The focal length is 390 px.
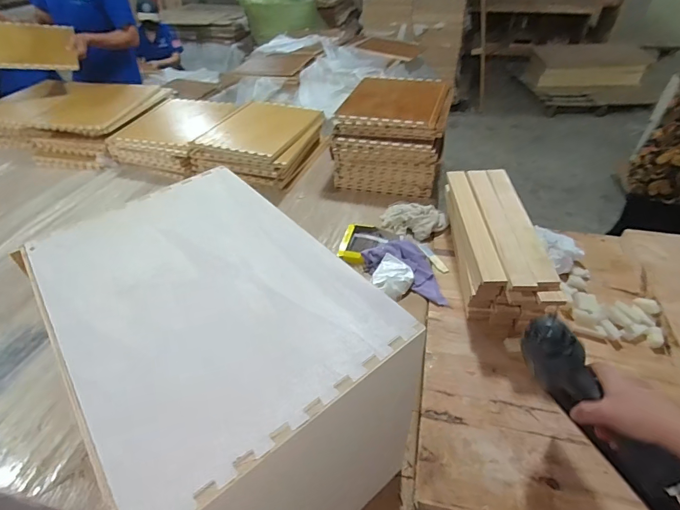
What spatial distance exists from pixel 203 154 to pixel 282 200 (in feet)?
0.882

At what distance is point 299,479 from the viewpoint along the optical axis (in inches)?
21.62

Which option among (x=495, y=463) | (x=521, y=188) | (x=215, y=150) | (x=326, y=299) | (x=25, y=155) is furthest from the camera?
(x=521, y=188)

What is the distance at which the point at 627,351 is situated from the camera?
27.99 inches

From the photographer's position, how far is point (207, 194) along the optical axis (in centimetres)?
51.2

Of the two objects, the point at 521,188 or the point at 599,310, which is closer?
the point at 599,310

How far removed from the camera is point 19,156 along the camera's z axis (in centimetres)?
134.4

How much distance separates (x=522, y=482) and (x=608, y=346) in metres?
0.324

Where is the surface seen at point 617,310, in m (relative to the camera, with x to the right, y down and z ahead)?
(0.540, 0.108, 0.761)

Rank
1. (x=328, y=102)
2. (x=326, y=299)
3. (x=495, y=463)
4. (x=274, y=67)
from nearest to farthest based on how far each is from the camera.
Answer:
1. (x=326, y=299)
2. (x=495, y=463)
3. (x=328, y=102)
4. (x=274, y=67)

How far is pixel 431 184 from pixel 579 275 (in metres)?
0.412

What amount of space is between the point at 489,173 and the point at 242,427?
2.582ft

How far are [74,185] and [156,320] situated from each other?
43.09 inches

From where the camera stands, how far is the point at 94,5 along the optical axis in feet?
5.147

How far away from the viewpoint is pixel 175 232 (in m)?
0.458

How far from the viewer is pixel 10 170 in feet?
4.232

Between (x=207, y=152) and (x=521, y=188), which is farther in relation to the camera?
(x=521, y=188)

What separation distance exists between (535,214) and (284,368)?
2.508m

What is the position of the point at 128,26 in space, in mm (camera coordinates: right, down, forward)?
(-867, -939, 1616)

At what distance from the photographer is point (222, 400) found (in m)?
0.309

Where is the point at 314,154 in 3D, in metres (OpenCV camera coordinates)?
(-0.085, -0.334, 1.304)

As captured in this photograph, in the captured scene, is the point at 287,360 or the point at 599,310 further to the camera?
the point at 599,310

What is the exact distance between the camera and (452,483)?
556 mm
